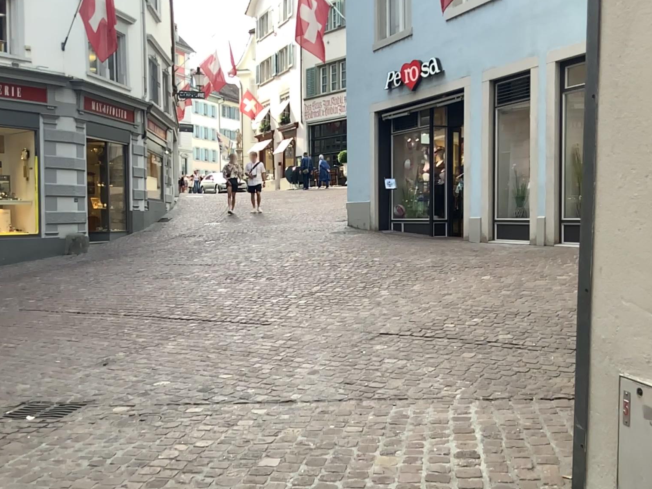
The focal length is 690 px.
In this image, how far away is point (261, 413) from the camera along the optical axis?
13.0 feet

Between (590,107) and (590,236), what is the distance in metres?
0.32

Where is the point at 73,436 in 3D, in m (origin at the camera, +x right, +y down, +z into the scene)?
(-1.38, 1.05, 3.72)

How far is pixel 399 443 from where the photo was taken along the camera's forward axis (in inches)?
131

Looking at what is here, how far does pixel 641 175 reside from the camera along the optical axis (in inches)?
61.5

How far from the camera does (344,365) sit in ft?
16.3

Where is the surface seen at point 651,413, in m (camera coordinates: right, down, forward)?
(0.71, 0.37, 1.53)

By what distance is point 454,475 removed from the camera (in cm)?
291

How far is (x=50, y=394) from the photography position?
4.72 meters

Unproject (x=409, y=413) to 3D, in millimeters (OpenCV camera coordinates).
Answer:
(454, 924, 3760)

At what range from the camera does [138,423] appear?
3930mm

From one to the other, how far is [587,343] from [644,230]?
1.11ft

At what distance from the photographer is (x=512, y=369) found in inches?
178

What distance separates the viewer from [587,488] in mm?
1730
